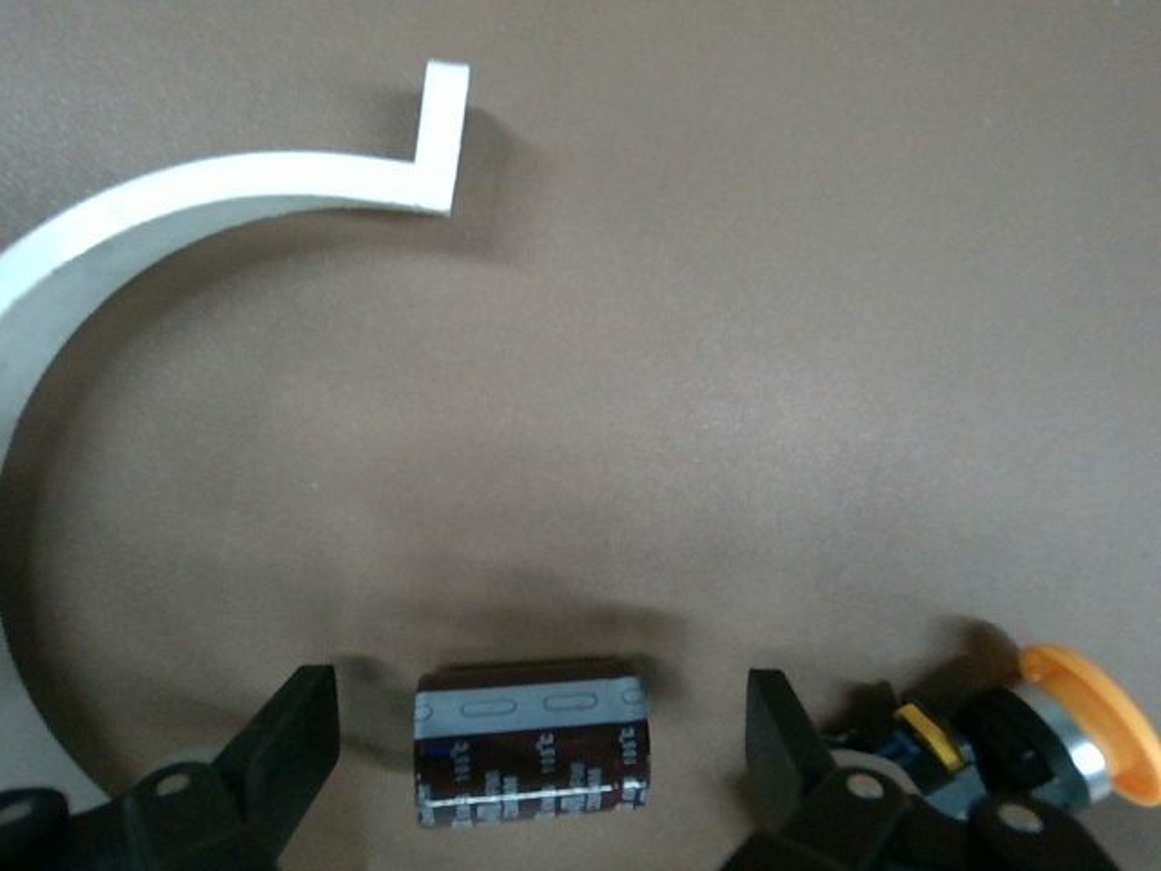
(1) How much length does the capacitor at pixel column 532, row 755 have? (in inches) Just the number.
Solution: 1.8
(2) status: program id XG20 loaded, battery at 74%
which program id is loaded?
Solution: XG20
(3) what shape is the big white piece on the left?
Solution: it's a curved arc, like a c, with a short straight tab sticking up at its end.
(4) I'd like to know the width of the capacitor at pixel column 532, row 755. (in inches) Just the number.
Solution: 1.2
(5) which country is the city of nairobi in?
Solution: nairobi is in kenya.
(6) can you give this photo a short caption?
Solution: gripper over a capacitor on a brown surface
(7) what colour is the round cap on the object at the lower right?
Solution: orange
